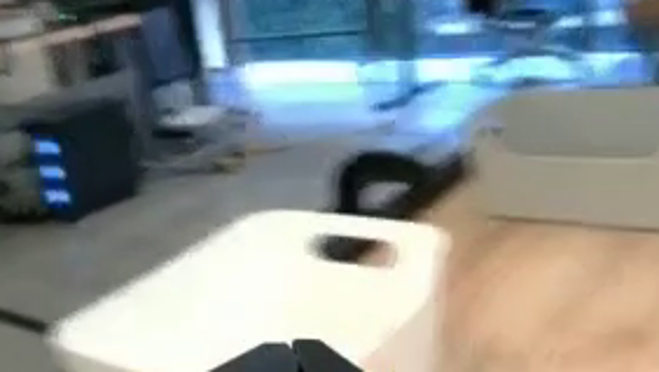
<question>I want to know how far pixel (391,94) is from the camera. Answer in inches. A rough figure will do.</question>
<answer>Estimated at 185 in.</answer>
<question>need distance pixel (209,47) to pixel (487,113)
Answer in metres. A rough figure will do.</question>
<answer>Roughly 4.34 m.</answer>
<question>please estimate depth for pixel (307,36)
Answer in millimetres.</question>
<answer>Looks like 4920 mm.</answer>
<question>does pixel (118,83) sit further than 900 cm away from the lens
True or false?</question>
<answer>false</answer>
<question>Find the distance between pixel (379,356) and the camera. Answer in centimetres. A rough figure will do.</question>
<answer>Depth: 38 cm.</answer>
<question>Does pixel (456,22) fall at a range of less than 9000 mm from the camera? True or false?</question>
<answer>true</answer>
